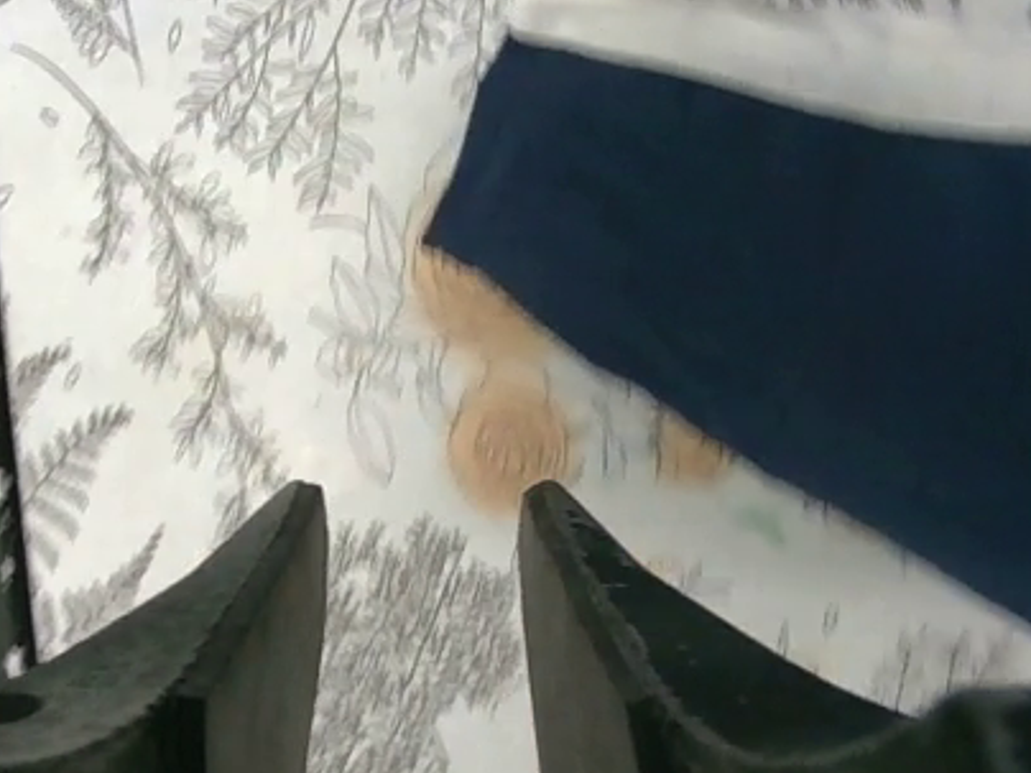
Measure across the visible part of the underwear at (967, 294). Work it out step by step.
Physical size ≈ 10.8 cm
Edge pixels: (946, 573), (988, 31)
Size in pixels = √((988 − 946)² + (573 − 31)²) = 544 px
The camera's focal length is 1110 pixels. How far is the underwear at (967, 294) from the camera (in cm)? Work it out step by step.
Distance = focal length × physical size / size in pixels = 1110 × 10.8 / 544 = 22.0 cm
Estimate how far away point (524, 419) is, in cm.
24.0
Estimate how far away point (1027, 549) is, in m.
0.215
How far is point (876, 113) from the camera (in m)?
0.218
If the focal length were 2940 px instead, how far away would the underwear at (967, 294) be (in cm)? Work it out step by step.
Distance = focal length × physical size / size in pixels = 2940 × 10.8 / 544 = 58.4 cm
